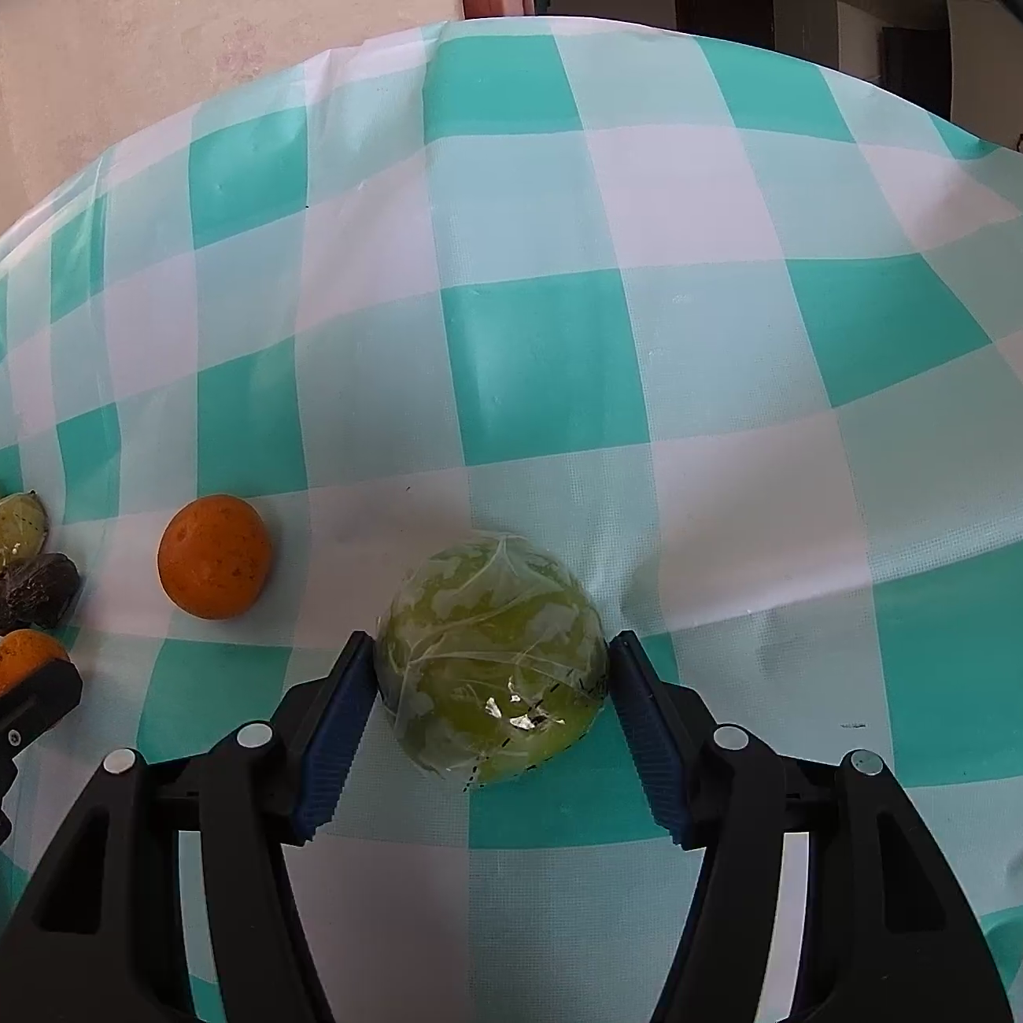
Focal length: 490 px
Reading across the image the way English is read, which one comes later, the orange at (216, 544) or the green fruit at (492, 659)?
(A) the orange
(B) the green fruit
(B) the green fruit
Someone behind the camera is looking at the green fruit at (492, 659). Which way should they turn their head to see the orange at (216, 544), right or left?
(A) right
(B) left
(B) left
